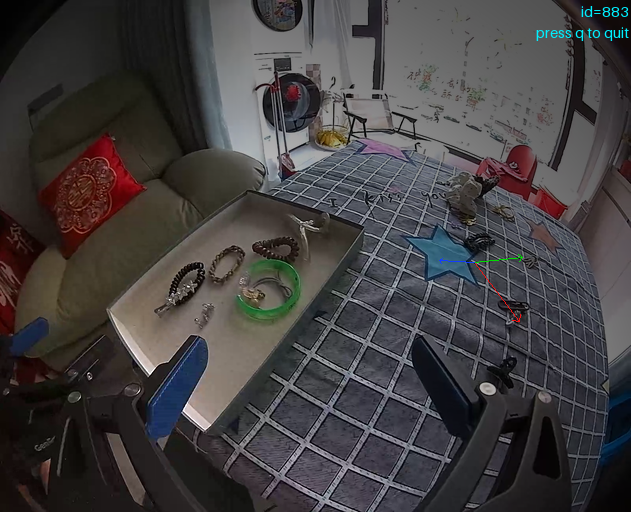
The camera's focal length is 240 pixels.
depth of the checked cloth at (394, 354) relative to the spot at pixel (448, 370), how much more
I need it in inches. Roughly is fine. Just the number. 6
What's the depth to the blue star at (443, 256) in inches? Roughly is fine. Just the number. 12
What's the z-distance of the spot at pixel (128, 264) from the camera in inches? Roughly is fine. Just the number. 19
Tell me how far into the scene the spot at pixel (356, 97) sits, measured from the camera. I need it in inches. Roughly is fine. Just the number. 59
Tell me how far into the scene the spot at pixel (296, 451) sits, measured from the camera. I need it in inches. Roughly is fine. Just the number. 7
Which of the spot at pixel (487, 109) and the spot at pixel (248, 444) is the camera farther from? spot at pixel (487, 109)
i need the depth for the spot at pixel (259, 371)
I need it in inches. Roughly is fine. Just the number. 7
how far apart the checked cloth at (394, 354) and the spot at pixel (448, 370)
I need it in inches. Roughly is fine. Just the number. 6
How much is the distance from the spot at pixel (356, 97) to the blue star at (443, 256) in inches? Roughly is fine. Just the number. 70
